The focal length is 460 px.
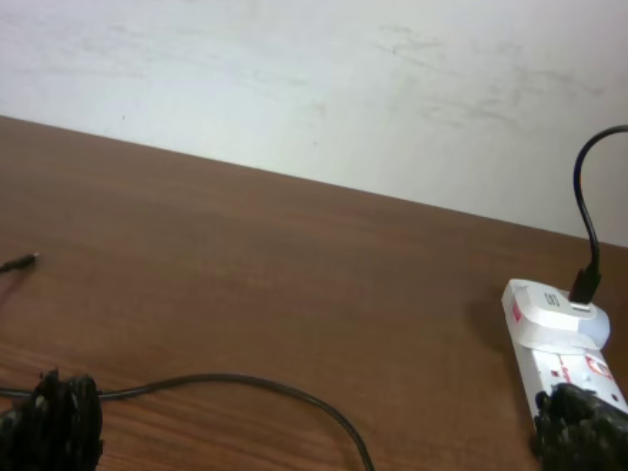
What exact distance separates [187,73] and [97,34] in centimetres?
12.2

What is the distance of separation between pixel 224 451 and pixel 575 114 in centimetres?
52.7

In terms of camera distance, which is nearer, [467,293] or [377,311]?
[377,311]

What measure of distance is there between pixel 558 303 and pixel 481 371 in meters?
0.079

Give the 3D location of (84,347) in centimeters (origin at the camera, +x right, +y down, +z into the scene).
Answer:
(-15.7, 7.7, 32.3)

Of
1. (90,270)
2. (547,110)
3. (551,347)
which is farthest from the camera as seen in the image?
(547,110)

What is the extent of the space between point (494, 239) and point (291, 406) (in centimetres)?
36.8

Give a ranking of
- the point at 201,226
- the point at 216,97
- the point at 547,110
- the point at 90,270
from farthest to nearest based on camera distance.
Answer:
the point at 216,97, the point at 547,110, the point at 201,226, the point at 90,270

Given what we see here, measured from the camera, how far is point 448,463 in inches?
11.18

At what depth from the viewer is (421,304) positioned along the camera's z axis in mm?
423

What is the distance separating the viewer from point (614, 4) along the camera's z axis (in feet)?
1.585

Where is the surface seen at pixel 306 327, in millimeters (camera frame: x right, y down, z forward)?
(-6, 74, 373)

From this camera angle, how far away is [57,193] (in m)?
0.499

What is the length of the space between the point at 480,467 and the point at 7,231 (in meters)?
0.433

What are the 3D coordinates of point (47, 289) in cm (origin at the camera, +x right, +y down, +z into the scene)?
(-20.8, 4.2, 36.7)

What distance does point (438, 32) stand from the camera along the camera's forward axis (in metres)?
0.524

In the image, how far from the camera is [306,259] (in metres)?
0.462

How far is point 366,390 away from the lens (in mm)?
325

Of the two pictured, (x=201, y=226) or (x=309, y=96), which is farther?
(x=309, y=96)

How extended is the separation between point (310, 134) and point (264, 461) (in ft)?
1.405

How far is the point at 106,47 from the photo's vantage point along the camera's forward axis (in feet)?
1.956

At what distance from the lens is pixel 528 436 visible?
12.22 inches

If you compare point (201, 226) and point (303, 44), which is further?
point (303, 44)
